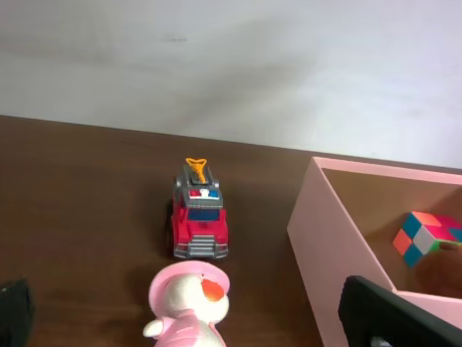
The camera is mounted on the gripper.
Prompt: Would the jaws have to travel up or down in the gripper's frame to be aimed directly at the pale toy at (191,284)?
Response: Down.

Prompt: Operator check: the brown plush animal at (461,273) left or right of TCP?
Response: Right.

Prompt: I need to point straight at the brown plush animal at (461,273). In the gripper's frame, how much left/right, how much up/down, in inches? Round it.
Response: Right by 10 in, down by 5 in.

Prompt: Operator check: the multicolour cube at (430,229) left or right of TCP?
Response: Right.

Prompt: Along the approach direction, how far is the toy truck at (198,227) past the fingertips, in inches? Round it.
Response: 8 in.

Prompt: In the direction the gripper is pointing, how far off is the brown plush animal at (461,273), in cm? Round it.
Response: 16 cm.

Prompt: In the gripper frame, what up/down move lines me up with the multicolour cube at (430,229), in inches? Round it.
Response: Down by 5 in.

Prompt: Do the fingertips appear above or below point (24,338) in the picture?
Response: Above.

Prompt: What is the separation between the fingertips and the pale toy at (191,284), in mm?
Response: 163 mm.

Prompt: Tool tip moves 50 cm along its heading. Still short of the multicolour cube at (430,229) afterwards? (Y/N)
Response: N.

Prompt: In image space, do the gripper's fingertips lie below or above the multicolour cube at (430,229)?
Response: Below.

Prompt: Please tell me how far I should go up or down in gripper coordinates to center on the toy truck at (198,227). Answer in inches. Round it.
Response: Down by 4 in.

